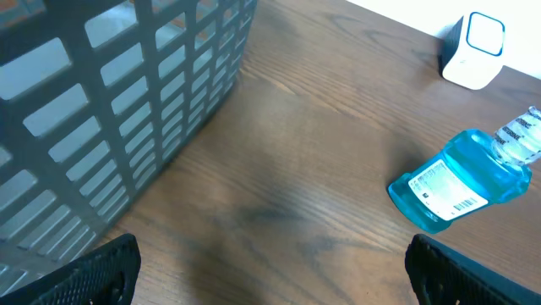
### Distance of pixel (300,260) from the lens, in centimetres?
Roughly 28.9 cm

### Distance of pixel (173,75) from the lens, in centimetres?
Roughly 21.3 cm

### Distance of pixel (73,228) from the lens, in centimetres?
Roughly 19.9 cm

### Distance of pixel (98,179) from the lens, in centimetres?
Roughly 21.6 cm

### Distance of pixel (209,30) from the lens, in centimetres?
Roughly 23.4 cm

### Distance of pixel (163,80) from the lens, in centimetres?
Roughly 20.1 cm

